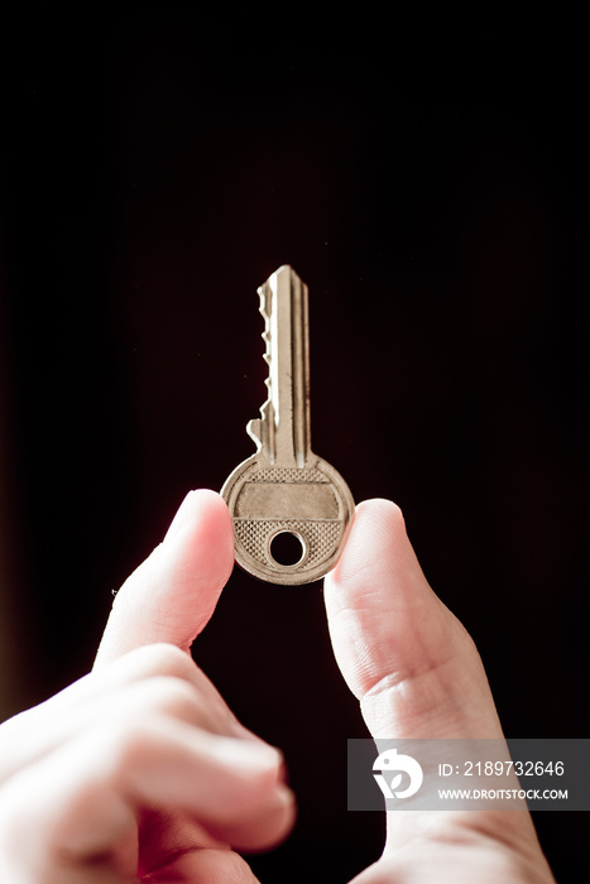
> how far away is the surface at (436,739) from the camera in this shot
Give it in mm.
About 174 mm from the camera.
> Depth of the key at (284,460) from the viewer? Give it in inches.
The camera is 7.3 in from the key at (284,460).
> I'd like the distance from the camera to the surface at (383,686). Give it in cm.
Close to 17.7 cm.
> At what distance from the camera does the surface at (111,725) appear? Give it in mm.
I'd say 131 mm.
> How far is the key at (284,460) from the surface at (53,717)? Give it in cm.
Around 6.3 cm, point to point.
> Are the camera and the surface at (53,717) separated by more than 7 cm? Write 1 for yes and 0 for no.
1
